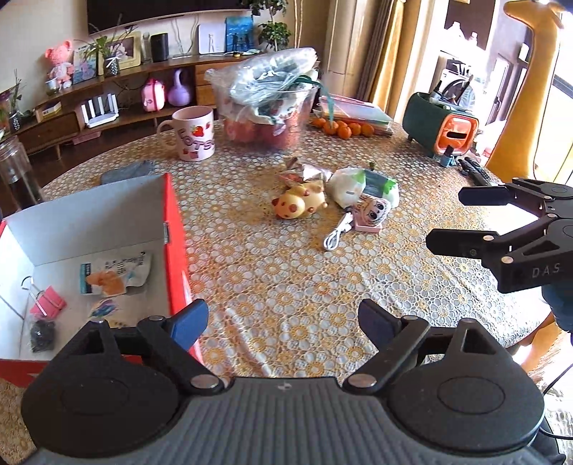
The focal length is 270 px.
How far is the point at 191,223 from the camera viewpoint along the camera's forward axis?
1.264 feet

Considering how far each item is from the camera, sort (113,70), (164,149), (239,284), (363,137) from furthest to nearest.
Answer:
1. (113,70)
2. (363,137)
3. (164,149)
4. (239,284)

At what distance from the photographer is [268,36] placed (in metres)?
1.434

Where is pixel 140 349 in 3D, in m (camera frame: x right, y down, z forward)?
(-0.047, 0.037, 0.074)

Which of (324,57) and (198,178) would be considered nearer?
(198,178)

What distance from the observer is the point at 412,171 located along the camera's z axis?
549 mm

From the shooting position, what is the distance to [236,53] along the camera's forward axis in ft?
4.611

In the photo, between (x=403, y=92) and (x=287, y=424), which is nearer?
(x=287, y=424)

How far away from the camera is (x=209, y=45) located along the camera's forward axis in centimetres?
149.4

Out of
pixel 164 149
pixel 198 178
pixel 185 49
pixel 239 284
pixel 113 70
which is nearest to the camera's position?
pixel 239 284

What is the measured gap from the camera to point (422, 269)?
1.168 ft

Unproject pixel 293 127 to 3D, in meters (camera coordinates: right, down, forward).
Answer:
(0.021, -0.227, 0.514)

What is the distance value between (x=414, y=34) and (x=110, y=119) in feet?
6.857

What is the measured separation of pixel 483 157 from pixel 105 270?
2932 mm

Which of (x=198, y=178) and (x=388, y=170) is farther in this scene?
(x=388, y=170)

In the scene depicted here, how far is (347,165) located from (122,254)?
0.449 meters

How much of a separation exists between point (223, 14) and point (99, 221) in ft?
6.209

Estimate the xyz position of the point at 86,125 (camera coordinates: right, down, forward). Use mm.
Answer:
(-1365, -780, 1359)

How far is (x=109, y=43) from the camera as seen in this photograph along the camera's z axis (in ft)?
3.734

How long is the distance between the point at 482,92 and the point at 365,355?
2591mm

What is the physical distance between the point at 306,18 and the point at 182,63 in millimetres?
897

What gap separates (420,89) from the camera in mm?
1489

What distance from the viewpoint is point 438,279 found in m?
0.345
